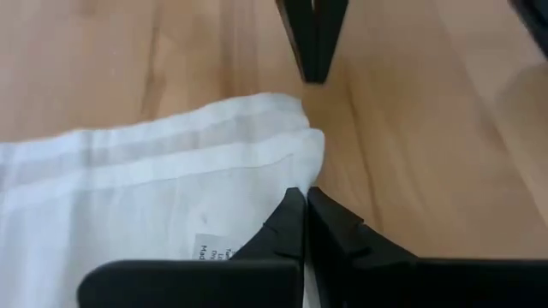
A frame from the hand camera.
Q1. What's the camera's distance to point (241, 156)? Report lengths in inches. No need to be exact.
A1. Maybe 5in.

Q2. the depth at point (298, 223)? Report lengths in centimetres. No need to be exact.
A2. The camera is 7cm from point (298, 223).

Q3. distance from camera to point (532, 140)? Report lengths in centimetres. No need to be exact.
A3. Around 13cm.

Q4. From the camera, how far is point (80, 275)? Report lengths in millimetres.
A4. Around 121mm.

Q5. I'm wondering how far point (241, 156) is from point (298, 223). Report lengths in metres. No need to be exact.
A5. Best guess: 0.07m.

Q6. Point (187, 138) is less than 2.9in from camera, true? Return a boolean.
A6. false

